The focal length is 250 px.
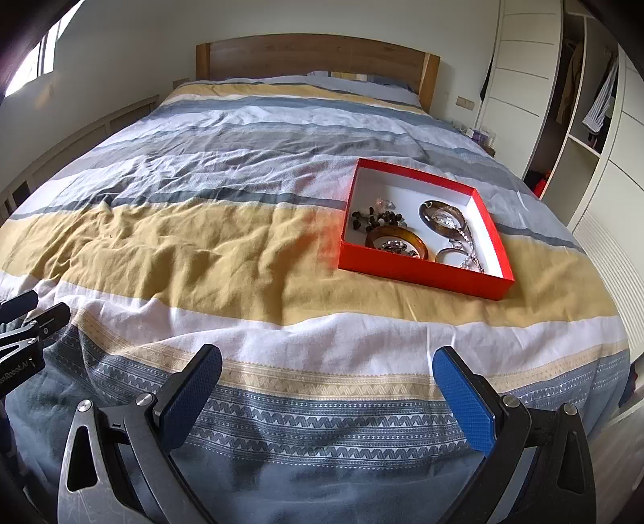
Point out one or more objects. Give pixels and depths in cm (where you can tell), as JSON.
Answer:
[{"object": "wooden headboard", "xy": [314, 57]}, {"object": "amber bangle", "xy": [397, 242]}, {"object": "silvery chain", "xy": [471, 252]}, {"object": "shallow red box", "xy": [419, 274], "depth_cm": 23.7}, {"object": "darker bangle", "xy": [443, 216]}]

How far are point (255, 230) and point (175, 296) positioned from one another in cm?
11.9

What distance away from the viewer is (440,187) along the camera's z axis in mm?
361

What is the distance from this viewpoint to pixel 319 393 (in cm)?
15.5

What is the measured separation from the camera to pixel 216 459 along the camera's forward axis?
12.0 centimetres

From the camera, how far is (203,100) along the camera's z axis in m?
0.994

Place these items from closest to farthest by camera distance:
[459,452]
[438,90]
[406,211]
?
[459,452] < [406,211] < [438,90]

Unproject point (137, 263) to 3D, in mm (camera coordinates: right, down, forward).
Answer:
(-198, -12, 204)

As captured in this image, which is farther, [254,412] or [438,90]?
[438,90]

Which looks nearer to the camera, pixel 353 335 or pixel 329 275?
pixel 353 335

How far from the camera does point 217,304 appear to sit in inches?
7.78

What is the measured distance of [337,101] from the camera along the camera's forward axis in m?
1.031

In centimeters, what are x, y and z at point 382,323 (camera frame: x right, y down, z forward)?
(4.2, 3.8, 18.7)

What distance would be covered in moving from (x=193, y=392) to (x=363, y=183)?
14.62 inches

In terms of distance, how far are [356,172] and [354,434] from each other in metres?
0.313

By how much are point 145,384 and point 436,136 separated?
3.255 ft

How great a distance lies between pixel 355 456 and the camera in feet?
0.432

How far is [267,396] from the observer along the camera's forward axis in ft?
0.491
